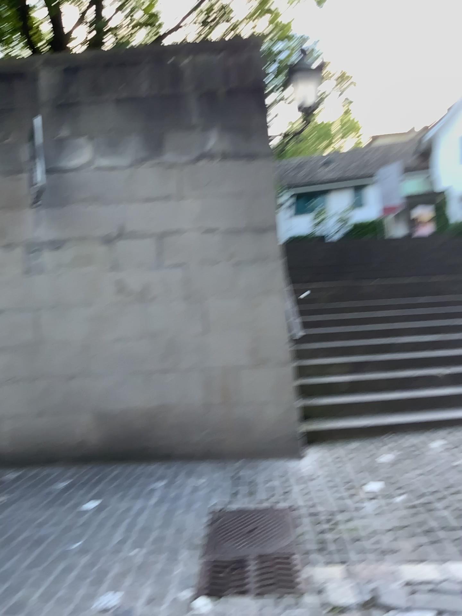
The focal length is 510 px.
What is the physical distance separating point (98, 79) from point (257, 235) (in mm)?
1901

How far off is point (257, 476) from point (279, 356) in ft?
3.14

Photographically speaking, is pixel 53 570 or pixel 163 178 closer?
pixel 53 570

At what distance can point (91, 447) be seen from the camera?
166 inches

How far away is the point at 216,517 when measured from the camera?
3.14m

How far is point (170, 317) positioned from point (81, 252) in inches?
36.5

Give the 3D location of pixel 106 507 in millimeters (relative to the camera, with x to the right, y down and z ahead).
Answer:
(-811, 1349, 3340)

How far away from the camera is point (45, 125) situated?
4.33m

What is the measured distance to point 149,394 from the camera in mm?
4207

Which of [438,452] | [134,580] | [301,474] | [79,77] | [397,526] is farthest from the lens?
[79,77]

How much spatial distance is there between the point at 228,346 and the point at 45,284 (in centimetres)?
162

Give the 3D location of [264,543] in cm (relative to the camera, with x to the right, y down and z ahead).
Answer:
(19, 132, 279)

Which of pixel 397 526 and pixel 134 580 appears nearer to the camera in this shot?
pixel 134 580

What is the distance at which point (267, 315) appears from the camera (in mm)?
4191

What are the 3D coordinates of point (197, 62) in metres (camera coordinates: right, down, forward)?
(-0.27, -2.00, 4.28)

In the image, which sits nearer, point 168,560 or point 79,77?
point 168,560

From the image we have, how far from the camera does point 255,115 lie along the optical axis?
4.26 m

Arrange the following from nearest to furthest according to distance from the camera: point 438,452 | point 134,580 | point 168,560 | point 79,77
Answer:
point 134,580
point 168,560
point 438,452
point 79,77

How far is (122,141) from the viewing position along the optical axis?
4.30 m

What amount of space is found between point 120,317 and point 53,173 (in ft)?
4.43

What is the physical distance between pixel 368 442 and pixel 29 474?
9.21 feet

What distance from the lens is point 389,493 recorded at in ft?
11.0

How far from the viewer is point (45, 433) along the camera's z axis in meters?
4.23
